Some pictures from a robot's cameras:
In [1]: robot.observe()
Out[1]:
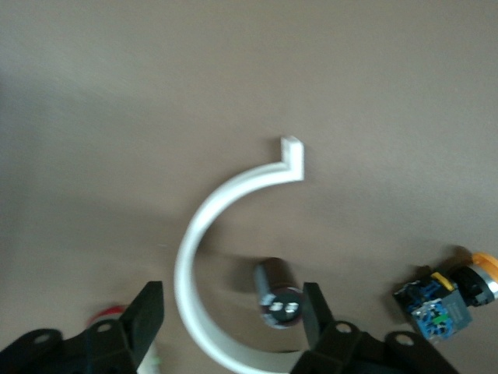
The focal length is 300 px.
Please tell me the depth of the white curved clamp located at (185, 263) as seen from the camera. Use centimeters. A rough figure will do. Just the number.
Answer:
20
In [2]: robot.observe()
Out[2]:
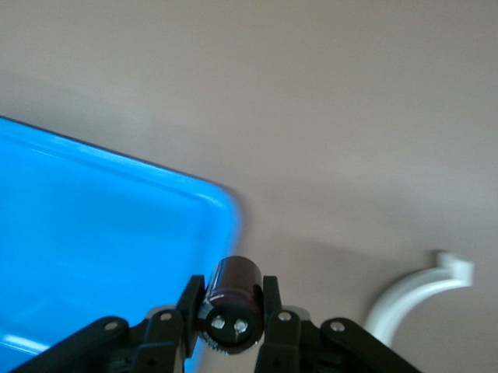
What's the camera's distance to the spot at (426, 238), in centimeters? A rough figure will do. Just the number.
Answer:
30
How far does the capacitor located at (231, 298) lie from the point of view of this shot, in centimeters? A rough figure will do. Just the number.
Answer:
13
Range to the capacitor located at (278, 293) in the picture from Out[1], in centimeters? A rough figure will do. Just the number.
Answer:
18
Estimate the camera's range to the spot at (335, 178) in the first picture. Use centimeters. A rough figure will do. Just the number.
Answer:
22
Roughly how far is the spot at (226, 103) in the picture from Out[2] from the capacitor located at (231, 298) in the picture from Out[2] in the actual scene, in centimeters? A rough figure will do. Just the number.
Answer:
21
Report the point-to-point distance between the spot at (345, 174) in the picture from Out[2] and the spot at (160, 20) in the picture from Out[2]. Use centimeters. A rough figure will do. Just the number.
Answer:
24
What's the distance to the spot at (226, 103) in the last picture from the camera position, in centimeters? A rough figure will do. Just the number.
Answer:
30
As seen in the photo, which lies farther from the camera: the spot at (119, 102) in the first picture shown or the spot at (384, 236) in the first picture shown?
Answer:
spot at (384, 236) in the first picture shown
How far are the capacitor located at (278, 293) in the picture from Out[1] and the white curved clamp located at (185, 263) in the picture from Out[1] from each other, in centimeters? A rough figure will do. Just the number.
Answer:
6
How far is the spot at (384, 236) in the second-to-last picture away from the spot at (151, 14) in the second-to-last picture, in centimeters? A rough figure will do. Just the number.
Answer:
23
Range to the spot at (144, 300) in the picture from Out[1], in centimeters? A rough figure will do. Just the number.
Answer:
13
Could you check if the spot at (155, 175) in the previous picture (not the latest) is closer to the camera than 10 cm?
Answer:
no
